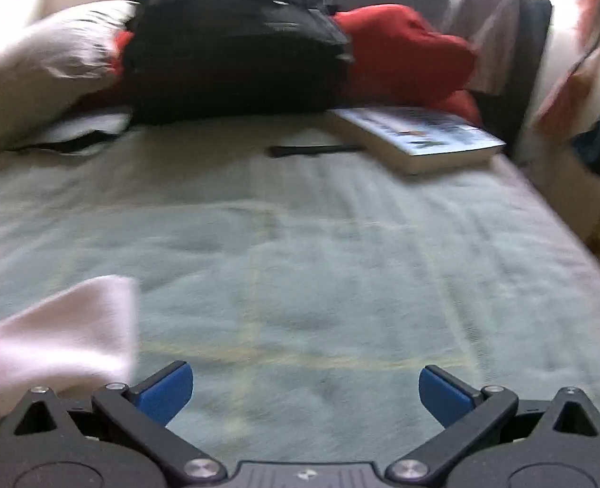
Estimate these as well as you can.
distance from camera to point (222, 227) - 11.5 in.
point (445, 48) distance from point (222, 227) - 22.1 in.
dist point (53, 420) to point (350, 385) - 6.5 in.
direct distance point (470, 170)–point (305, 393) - 19.1 in.
